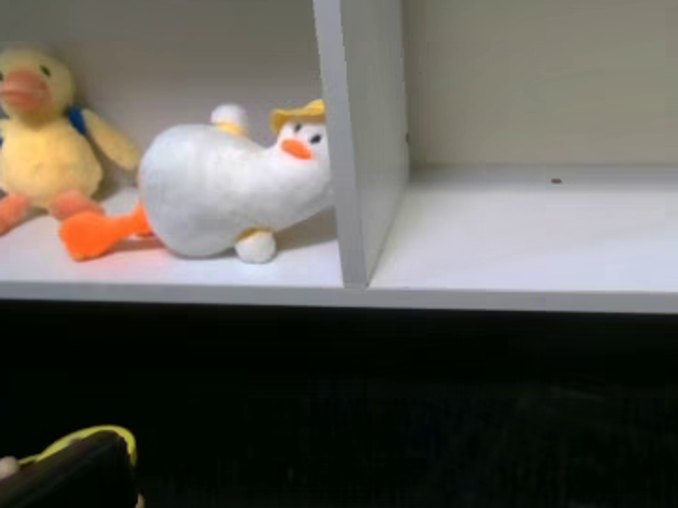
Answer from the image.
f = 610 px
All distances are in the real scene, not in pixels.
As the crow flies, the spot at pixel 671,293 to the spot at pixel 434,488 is 157 mm.
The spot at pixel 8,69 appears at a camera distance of 438 mm.
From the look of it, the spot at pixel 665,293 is 287 mm from the camera.
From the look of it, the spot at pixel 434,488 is 309 mm from the camera.
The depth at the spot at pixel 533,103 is 452 mm.
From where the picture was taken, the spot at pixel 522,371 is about 380 mm away.
